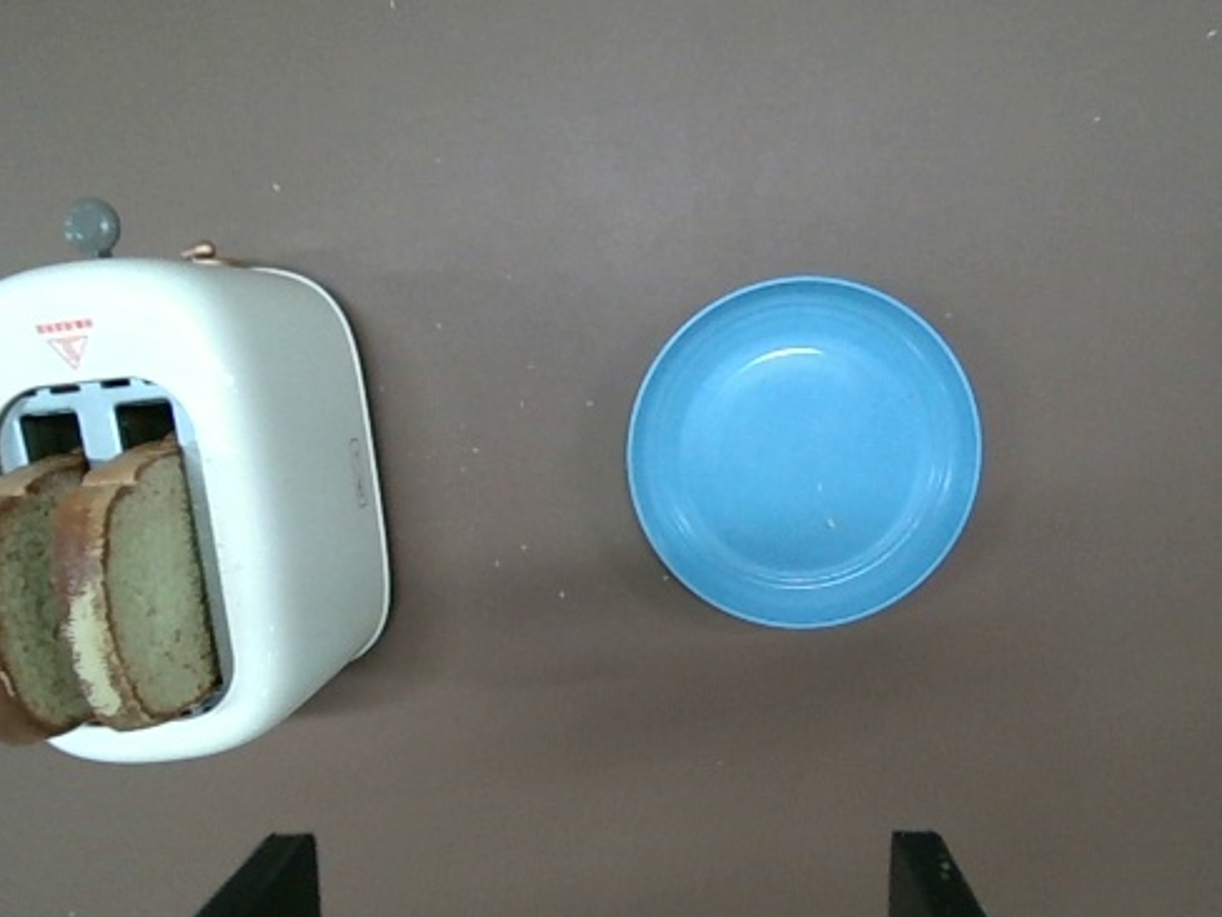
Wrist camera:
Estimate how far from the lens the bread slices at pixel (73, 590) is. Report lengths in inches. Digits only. 13.7
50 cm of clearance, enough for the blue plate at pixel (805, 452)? yes
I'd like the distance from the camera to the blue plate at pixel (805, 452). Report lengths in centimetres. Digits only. 56.0
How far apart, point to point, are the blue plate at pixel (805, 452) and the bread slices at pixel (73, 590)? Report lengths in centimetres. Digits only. 36.7
